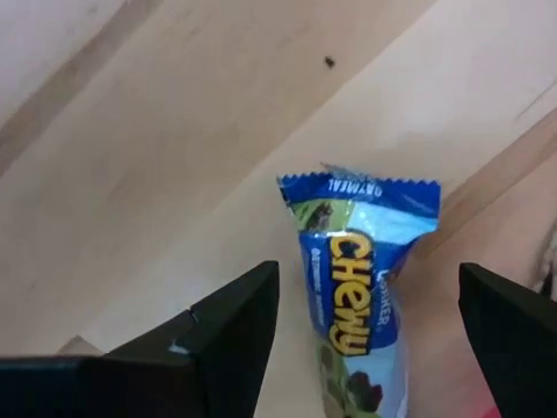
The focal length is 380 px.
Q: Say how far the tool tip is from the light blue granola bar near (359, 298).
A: 18 mm
